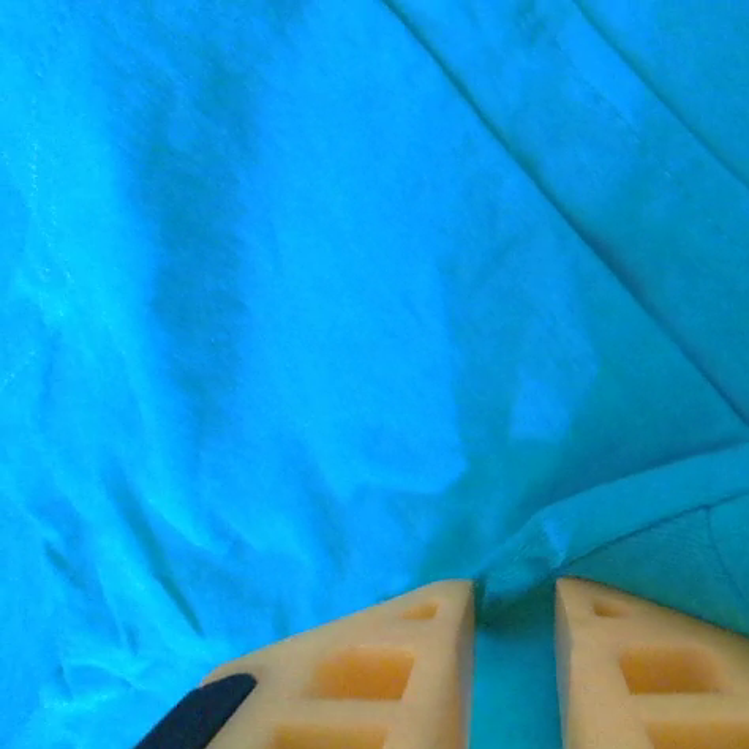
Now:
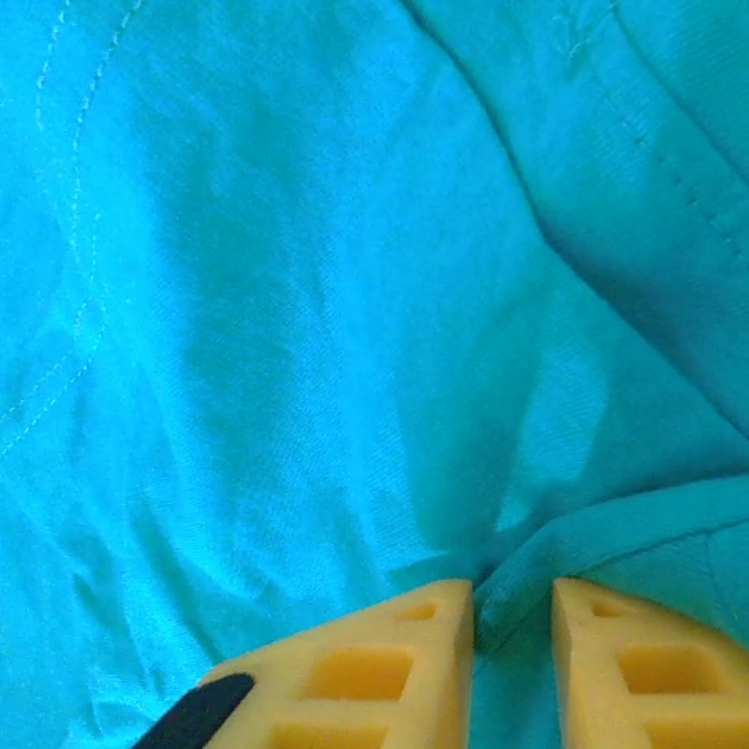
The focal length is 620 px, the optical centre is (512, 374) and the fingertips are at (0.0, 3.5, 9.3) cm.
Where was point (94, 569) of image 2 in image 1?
[65, 536]
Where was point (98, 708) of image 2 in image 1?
[69, 671]
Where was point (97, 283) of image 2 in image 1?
[60, 246]
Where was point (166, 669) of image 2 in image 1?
[139, 625]
